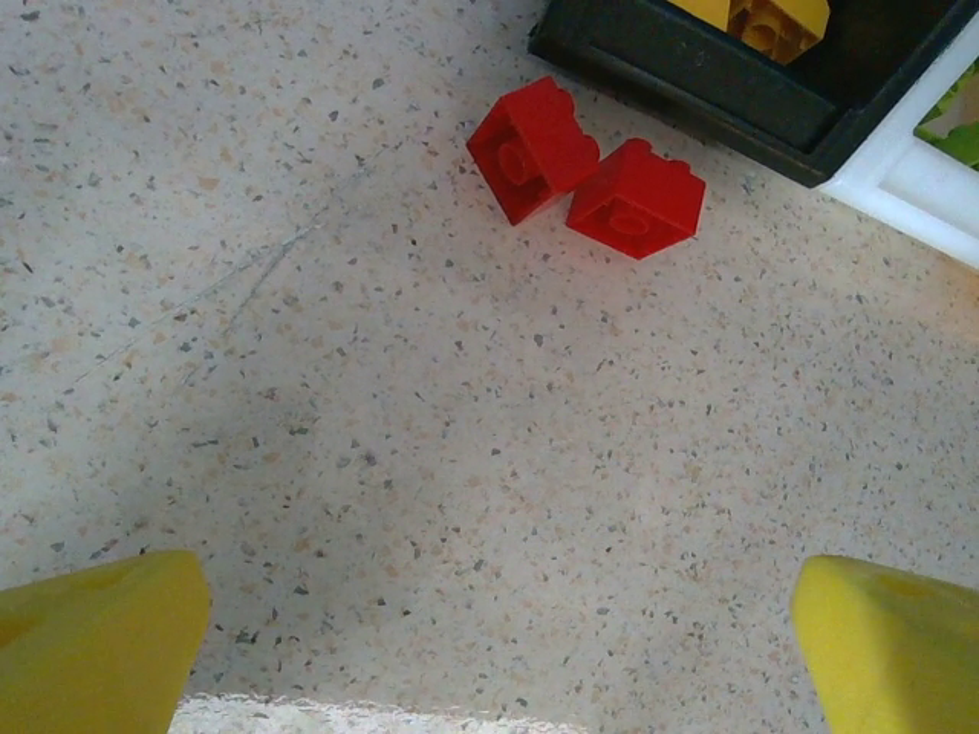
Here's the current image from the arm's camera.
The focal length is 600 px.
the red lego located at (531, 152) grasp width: 35 millimetres
